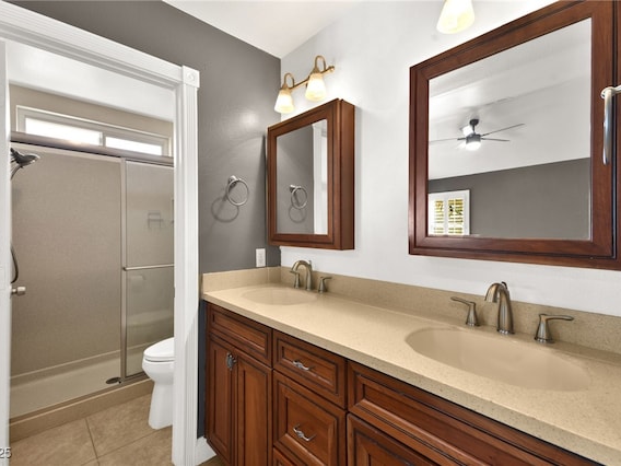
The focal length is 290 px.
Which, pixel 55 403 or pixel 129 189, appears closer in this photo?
pixel 55 403

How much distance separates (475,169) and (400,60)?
663 mm

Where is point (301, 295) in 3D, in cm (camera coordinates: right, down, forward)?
(-6, 37, 171)

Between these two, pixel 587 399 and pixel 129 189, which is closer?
pixel 587 399

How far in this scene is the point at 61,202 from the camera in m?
2.39

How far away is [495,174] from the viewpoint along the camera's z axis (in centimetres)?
112

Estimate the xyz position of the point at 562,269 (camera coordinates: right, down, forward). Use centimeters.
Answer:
(85, 12, 101)

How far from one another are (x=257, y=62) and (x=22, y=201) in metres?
2.16

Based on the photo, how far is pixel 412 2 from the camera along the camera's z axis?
137 centimetres

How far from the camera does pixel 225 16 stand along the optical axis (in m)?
1.67

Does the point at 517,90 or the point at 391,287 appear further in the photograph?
the point at 391,287

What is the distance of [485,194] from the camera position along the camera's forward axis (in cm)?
115

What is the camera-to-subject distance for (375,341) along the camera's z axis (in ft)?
3.17

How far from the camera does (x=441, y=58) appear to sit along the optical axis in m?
1.22

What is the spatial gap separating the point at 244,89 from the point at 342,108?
0.74 metres

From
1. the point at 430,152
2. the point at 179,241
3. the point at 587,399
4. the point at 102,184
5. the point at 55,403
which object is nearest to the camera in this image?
the point at 587,399

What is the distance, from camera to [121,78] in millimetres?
2135

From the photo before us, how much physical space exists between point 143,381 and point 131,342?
40 cm

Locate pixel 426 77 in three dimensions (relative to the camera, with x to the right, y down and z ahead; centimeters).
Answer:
(50, -67, 127)

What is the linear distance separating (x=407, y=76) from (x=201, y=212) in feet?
4.26

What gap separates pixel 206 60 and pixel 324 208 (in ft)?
3.74

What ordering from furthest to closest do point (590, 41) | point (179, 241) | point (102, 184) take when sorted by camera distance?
point (102, 184) > point (179, 241) > point (590, 41)

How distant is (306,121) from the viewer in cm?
176
